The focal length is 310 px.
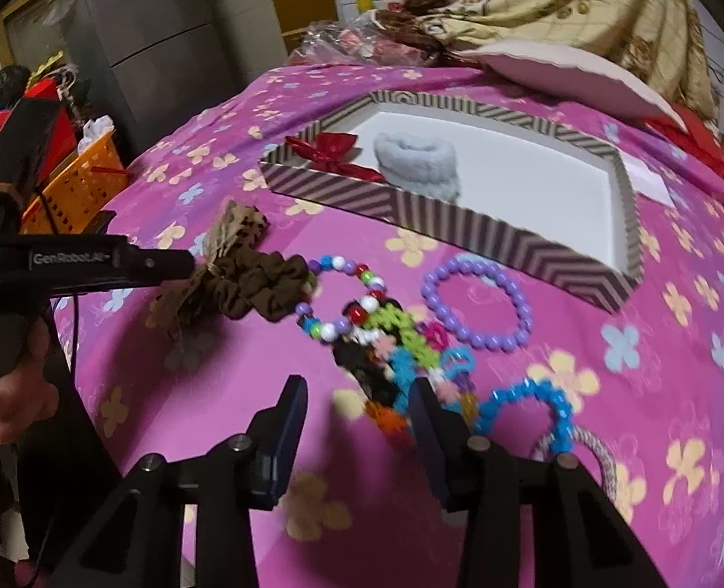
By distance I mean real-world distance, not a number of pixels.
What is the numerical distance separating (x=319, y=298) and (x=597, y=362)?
7.31 inches

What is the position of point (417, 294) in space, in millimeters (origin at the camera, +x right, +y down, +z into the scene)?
(35, 0, 193)

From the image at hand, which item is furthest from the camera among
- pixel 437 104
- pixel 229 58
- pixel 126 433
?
pixel 229 58

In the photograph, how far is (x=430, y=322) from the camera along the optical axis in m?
0.175

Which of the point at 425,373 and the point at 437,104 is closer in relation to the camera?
the point at 425,373

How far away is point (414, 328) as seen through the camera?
0.159 metres

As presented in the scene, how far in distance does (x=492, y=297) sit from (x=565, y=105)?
0.464 metres

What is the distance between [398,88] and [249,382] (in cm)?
49.4

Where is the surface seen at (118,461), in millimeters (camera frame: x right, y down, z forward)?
(-173, 117, 140)

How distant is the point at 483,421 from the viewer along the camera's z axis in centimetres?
13.4

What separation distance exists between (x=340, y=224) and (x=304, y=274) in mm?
72

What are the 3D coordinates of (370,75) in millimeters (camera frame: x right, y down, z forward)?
(21, -490, 560)

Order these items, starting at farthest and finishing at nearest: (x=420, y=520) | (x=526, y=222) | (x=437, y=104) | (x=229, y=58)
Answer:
(x=229, y=58), (x=437, y=104), (x=526, y=222), (x=420, y=520)

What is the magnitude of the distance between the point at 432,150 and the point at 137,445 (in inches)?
12.20

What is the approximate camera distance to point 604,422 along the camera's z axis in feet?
0.397

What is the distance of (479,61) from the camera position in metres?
0.635

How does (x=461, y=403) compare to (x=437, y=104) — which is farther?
(x=437, y=104)

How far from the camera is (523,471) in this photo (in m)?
0.064

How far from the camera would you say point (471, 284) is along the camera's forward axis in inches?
7.56

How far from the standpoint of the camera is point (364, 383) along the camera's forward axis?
14.0 cm

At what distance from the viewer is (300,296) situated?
0.640 ft

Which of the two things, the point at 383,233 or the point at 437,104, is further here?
the point at 437,104

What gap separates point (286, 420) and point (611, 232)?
286 millimetres
